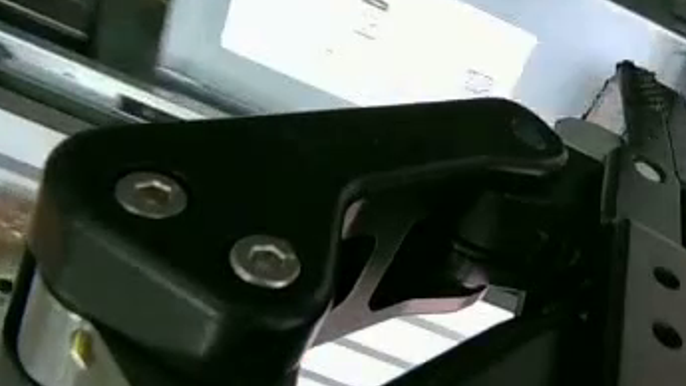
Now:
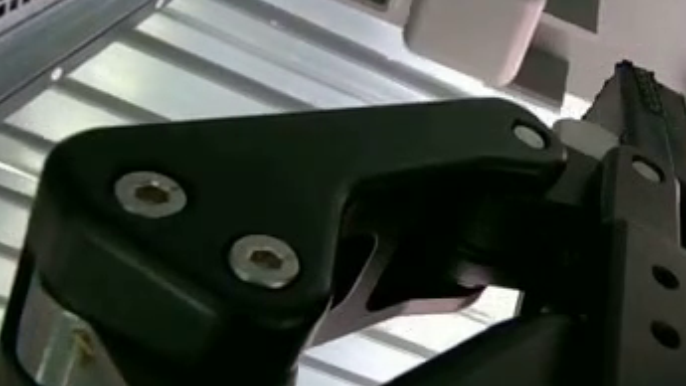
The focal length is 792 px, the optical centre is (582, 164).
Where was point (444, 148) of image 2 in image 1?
on the gripper
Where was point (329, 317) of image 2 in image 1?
on the gripper
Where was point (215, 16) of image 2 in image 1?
hidden
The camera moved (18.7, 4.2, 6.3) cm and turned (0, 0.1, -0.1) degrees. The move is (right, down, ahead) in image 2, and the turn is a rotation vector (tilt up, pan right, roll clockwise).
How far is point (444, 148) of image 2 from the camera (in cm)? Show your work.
Same point in image 1: it moves with the camera, so can't triangulate
Depth ≈ 10.6 cm
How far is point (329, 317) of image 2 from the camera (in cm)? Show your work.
Same point in image 1: it moves with the camera, so can't triangulate
Depth ≈ 9.7 cm
